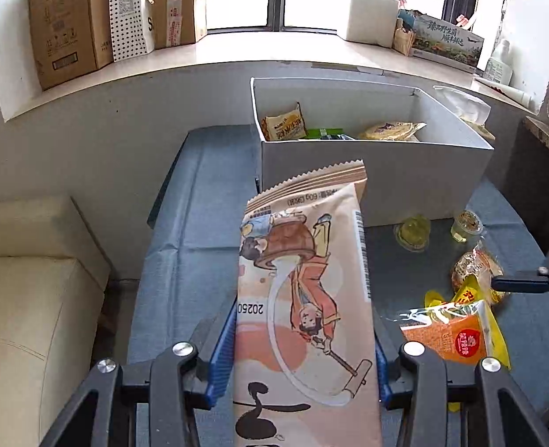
Question: Estimate the distance between the camera and the white box at (375, 177).
A) 44 centimetres B) 26 centimetres
Answer: B

Question: What distance is the blue-grey cloth-covered table at (198, 230) from the camera at?
A) 16 centimetres B) 31 centimetres
Answer: B

Question: Assess if point (496, 230) is at a larger distance from the camera than point (259, 22).
A) No B) Yes
Answer: A

Question: How far from the camera would you say point (264, 311) is?
A) 5 centimetres B) 19 centimetres C) 10 centimetres D) 3 centimetres
Answer: C

Question: Which one is more distant from the lens: point (424, 253) or point (143, 317)?
A) point (143, 317) B) point (424, 253)
Answer: B

